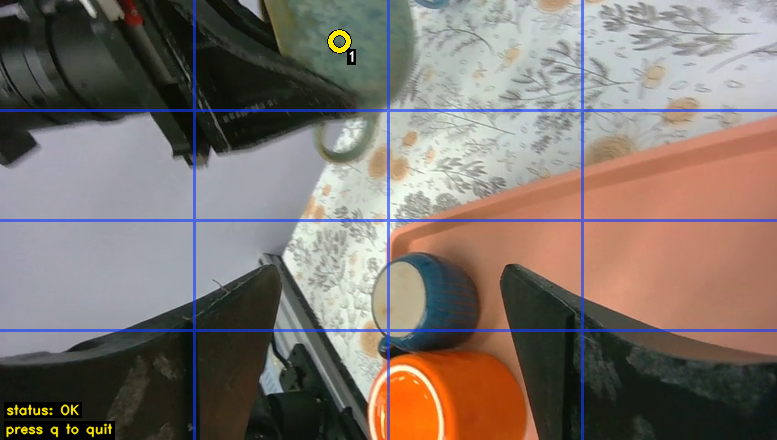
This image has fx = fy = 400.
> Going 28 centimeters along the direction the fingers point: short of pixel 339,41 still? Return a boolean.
False
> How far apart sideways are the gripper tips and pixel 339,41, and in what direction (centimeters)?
2.8 centimeters left, approximately.
